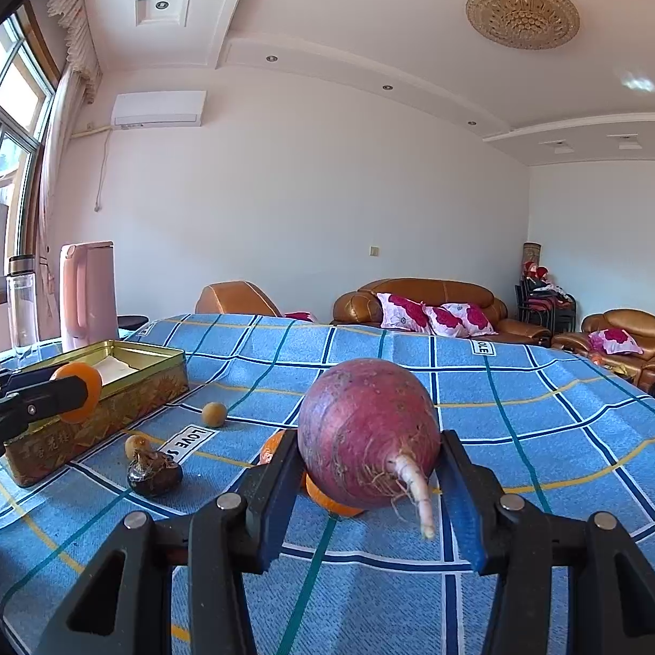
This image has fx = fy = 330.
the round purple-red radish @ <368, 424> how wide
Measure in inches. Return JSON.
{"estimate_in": 1.7}
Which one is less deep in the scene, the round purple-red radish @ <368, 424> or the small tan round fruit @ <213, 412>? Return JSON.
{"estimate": "round purple-red radish"}
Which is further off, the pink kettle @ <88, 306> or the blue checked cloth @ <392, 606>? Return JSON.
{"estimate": "pink kettle"}
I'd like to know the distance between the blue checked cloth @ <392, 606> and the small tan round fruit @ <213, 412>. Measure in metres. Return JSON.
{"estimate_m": 0.248}
